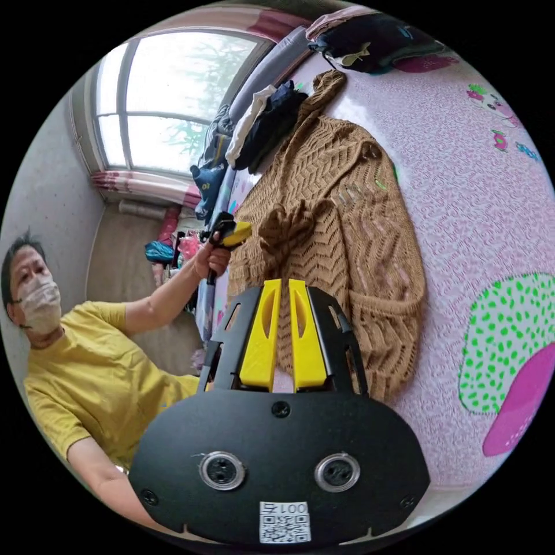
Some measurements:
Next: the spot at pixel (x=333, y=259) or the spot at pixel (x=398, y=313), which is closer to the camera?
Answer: the spot at pixel (x=398, y=313)
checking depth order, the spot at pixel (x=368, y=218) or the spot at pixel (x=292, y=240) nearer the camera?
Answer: the spot at pixel (x=368, y=218)
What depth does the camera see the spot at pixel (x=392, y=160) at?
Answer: 0.142 m
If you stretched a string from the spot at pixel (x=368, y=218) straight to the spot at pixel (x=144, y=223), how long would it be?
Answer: 3.216 m
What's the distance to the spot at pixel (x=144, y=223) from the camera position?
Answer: 2.099 m
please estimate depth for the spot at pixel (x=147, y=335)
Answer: 2.067 m
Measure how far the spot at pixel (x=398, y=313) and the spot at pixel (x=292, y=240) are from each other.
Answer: 0.212 m
